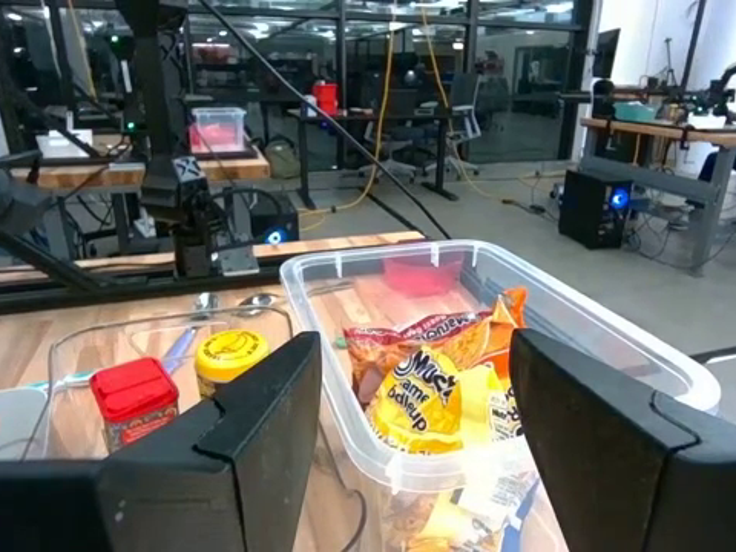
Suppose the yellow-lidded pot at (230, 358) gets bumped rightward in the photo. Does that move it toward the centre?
yes
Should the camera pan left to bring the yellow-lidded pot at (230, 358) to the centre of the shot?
yes
